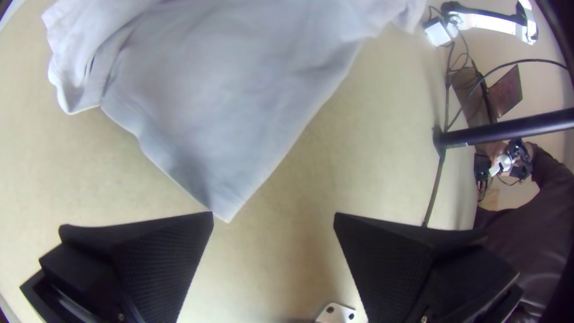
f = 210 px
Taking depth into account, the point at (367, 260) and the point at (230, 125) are 12.2 cm apart.
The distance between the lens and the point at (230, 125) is 14.5 cm.
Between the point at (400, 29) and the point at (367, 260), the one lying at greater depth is the point at (400, 29).
